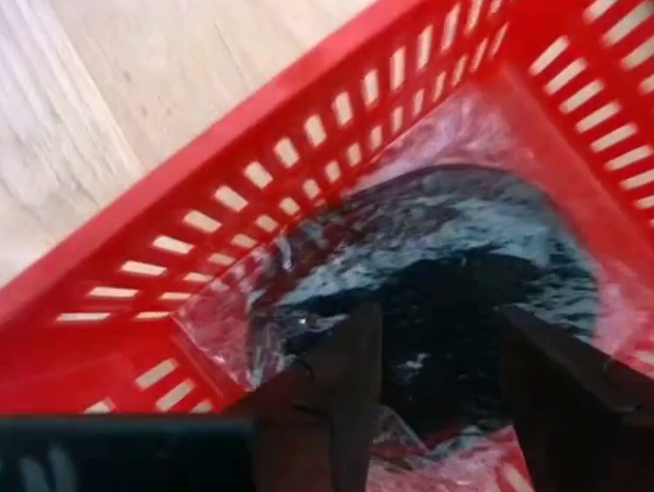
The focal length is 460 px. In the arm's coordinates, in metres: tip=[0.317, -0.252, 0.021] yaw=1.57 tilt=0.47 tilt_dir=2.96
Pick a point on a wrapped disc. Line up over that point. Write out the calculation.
Wrapped disc: pixel (430, 275)
Going straight down, the gripper lands at: (427, 320)
Offset right in the image ≈ 0.001 m
Offset up in the image ≈ 0.012 m
Image right, in the arm's axes = (cos(yaw), sin(yaw)) = (cos(1.57), sin(1.57)) = (0.001, 1.000)
Image up, in the arm's axes = (-sin(yaw), cos(yaw)) = (-1.000, 0.001)
Move = offset right × image right + offset up × image up = 0.001 × (0.001, 1.000) + 0.012 × (-1.000, 0.001) = (-0.012, 0.001) m
New position = tip + move = (0.317, -0.252) + (-0.012, 0.001) = (0.305, -0.251) m
Length of the move = √((-0.012)² + 0.001²) = 0.012 m
Lined up to begin with (within 0.02 m)? 0.012 < 0.02, so yes
